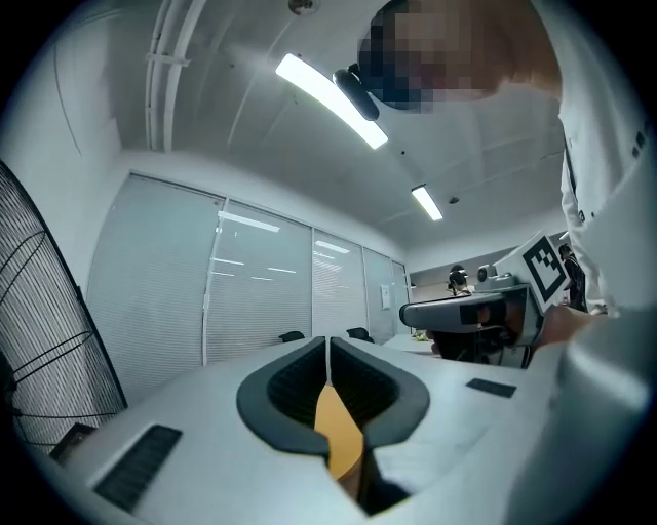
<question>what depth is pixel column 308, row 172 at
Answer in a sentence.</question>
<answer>It's about 224 centimetres away.</answer>
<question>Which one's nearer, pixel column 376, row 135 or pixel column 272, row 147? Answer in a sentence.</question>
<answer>That would be pixel column 376, row 135.</answer>
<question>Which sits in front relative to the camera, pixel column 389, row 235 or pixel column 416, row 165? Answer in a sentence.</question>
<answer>Pixel column 416, row 165 is nearer.</answer>
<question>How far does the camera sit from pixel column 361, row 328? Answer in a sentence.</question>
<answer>It's roughly 192 centimetres from the lens.</answer>
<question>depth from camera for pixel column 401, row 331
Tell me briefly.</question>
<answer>Around 309 centimetres.</answer>
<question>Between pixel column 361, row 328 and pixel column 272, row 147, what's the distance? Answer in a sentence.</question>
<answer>They're about 285 centimetres apart.</answer>
